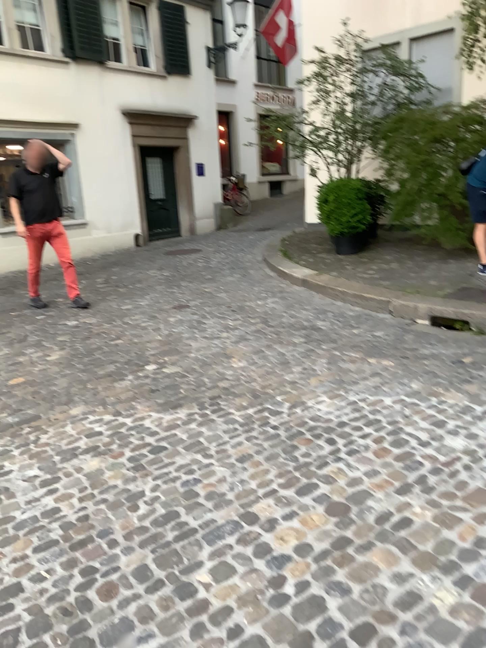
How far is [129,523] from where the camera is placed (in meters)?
2.34

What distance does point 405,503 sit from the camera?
2320mm

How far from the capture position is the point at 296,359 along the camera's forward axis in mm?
4113

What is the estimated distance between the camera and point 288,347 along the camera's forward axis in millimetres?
4410

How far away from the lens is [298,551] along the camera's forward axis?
2.09m

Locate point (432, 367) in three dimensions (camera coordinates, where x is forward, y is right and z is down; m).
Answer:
(3.77, 1.32, 0.31)

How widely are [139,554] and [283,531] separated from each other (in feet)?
1.92

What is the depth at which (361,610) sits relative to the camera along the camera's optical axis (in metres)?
1.81

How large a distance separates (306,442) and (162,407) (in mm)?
1028

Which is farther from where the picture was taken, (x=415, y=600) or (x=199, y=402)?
(x=199, y=402)

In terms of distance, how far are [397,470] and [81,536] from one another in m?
1.46

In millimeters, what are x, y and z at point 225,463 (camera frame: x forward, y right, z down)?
(2758, -96, 721)

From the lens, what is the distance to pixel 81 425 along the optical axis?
3277 mm

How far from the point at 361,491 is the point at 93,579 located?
1186mm

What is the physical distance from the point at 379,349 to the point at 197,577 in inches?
104

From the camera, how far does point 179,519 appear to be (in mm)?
2346

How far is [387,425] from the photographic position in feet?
9.82

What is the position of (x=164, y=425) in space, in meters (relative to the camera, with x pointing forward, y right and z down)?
(3.21, -0.47, 0.61)

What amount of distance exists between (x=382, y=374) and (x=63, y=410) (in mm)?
2141
